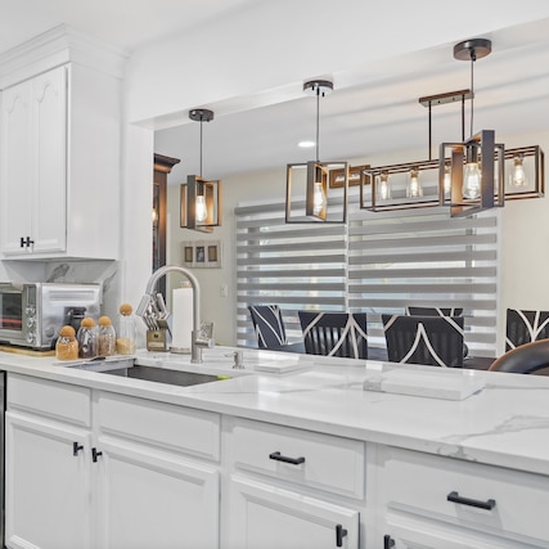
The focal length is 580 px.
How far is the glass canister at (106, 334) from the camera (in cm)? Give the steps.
Endpoints: (107, 316), (105, 356)
Physical size ≈ 18.7 cm
Apparent size = √((107 − 105)² + (356 − 316)²) = 40 px
Depth = focal length × physical size ÷ apparent size = 580 × 18.7 ÷ 40 = 271.1 cm
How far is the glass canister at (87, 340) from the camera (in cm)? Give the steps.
Endpoints: (87, 316), (87, 358)
Physical size ≈ 19.1 cm
Apparent size = 358 − 316 = 42 px
Depth = focal length × physical size ÷ apparent size = 580 × 19.1 ÷ 42 = 263.8 cm
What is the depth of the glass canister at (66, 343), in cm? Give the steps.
Endpoints: (66, 325), (66, 361)
Physical size ≈ 16.1 cm
Apparent size = 361 − 325 = 36 px
Depth = focal length × physical size ÷ apparent size = 580 × 16.1 ÷ 36 = 259.4 cm
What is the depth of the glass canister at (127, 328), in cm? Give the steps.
Endpoints: (126, 303), (126, 354)
Physical size ≈ 24.8 cm
Apparent size = 354 − 303 = 51 px
Depth = focal length × physical size ÷ apparent size = 580 × 24.8 ÷ 51 = 282.0 cm
